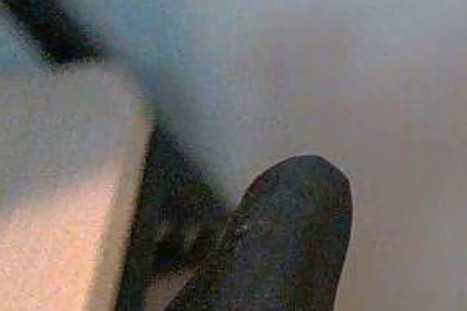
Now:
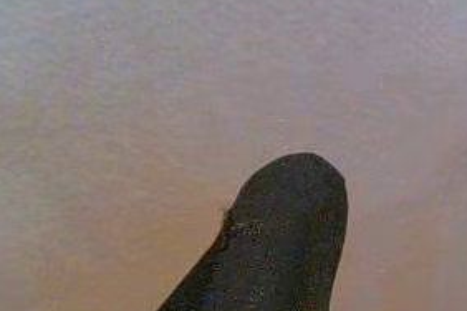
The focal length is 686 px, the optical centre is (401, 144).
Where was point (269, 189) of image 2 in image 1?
on the gripper
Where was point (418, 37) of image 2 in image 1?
out of view
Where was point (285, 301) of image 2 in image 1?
on the gripper
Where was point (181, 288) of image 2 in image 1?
on the gripper
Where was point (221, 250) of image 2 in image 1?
on the gripper
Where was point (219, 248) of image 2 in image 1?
on the gripper
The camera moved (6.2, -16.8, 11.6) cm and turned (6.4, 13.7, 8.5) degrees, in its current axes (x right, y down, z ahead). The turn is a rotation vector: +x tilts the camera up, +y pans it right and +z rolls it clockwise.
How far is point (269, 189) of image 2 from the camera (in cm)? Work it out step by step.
Same point in image 1: it moves with the camera, so can't triangulate
Depth by eye ≈ 8.8 cm
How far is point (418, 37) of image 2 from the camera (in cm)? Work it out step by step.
Same point in image 1: out of view, so can't triangulate
Depth by eye ≈ 20.2 cm
